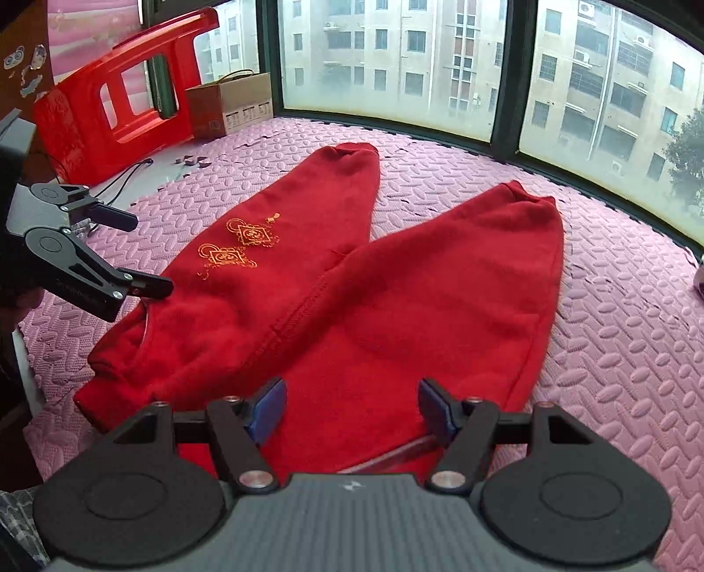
Along the camera's viewing axis, the red stool @ (x=122, y=101) is 72 cm out.
Along the camera's viewing axis, the trousers @ (x=352, y=308) is 24 cm out.
Along the camera's viewing axis, the box @ (x=228, y=106) is 63 cm out.
Along the camera's viewing axis, the surface at (x=270, y=356) is 20 cm out.
Along the camera's viewing axis, the surface at (x=470, y=195) is 41 cm out.
